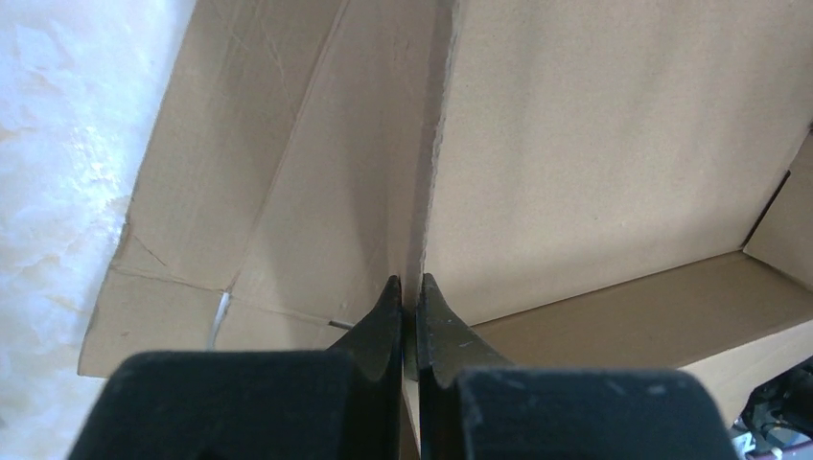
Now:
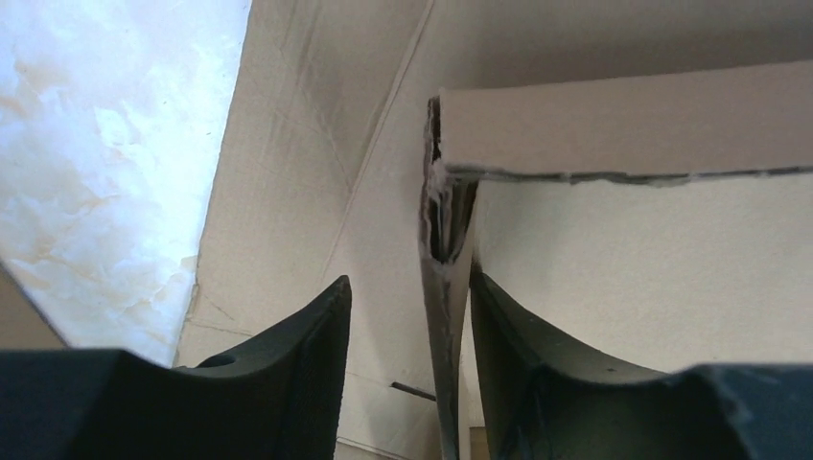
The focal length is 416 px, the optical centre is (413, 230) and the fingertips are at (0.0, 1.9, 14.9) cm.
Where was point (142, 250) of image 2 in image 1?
[57, 192]
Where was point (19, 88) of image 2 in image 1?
out of view
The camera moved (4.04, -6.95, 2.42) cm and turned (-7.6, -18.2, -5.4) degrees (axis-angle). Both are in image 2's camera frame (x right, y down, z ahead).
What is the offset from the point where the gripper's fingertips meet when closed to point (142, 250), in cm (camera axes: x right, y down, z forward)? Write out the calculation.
In image 1: (57, 192)
Lens distortion: small
With the camera's turn undone = (57, 192) rotated by (7.6, 18.2, 5.4) degrees = (243, 124)
Parallax in y = 124 - 250 = -126 px
Pixels from centre = 124 - 230 = -106 px
Depth = (focal length × move down - pixels from centre × move ahead) / parallax = (416 × (-6.95) - (-106) × 2.42) / (-126) = (-2891.2 - (-256.52)) / (-126) = -2634.68 / (-126) = 20.9 cm
Right of the camera ≈ -13.8 cm
Down from the camera ≈ 1.0 cm
Offset = (right, down, depth) - fingertips = (-13.8, 1.0, 20.9) - (0.0, 1.9, 14.9) = (-13.8, -0.9, 6.0) cm
Would the fingertips close on that exact spot? no
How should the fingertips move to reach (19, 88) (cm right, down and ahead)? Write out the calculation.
In image 1: out of view, so can't triangulate
Depth ≈ 17.3 cm
Right of the camera ≈ -16.6 cm
Down from the camera ≈ -6.0 cm
Offset = (right, down, depth) - fingertips = (-16.6, -6.0, 17.3) - (0.0, 1.9, 14.9) = (-16.6, -7.9, 2.4) cm
Would the fingertips close on that exact spot? no
